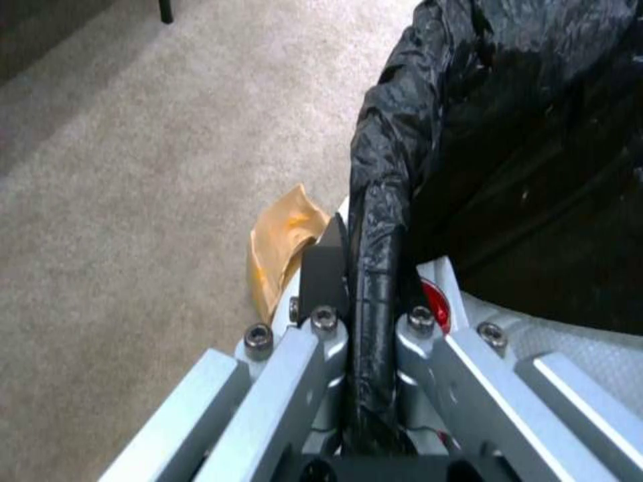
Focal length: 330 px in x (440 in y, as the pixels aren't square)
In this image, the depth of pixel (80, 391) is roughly 39.9 cm.
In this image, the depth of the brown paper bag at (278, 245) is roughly 47.0 cm.
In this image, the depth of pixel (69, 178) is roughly 52.0 cm.
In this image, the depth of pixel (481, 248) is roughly 21.9 cm.
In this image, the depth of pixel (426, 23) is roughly 14.1 cm.
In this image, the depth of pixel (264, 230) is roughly 46.4 cm.
